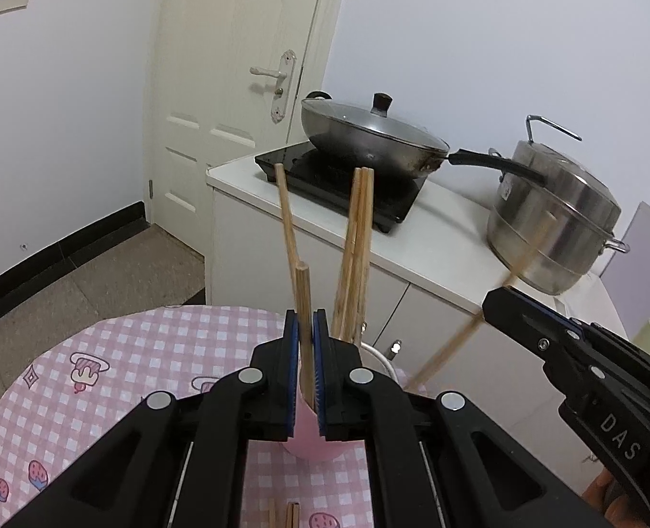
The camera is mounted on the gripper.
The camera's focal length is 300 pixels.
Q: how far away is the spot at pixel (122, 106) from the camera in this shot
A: 102.8 centimetres
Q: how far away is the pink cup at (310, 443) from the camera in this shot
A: 20.3 centimetres
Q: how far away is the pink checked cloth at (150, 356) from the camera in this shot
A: 27.2 centimetres
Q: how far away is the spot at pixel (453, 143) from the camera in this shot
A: 70.5 centimetres
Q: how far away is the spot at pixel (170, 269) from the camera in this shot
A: 129.3 centimetres
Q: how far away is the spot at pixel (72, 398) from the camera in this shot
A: 19.6 centimetres
